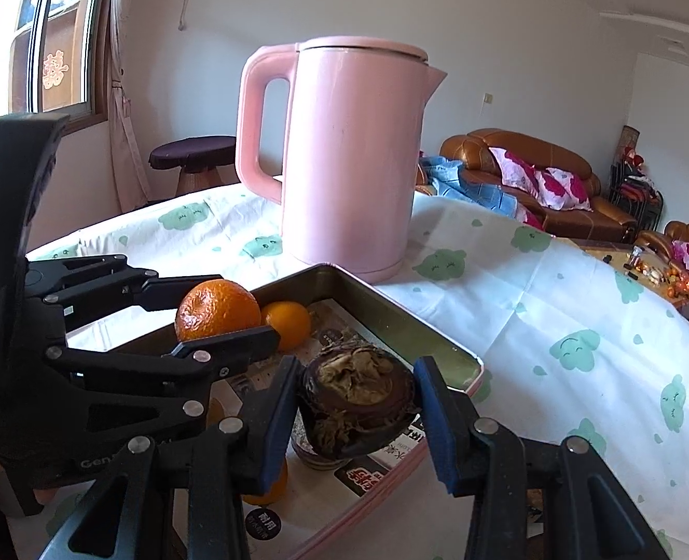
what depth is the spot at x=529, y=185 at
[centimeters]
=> About 199.6 centimeters.
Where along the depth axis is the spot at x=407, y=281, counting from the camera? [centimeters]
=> About 32.4 centimeters.
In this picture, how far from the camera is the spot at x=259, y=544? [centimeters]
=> About 11.4 centimeters.
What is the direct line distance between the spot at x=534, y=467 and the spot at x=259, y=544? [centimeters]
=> About 13.5 centimeters.
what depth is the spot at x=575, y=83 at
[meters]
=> About 2.255 meters.
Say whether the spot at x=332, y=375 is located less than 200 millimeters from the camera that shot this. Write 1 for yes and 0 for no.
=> 1
